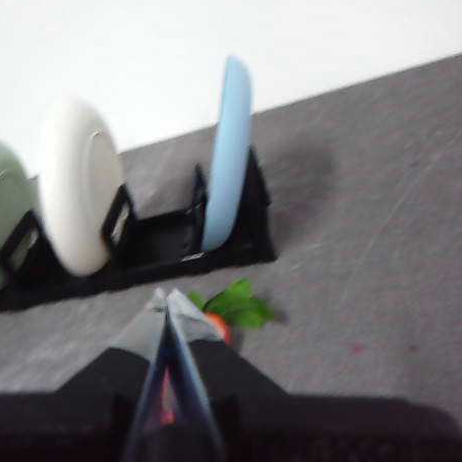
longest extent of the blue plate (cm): 17
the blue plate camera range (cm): 39
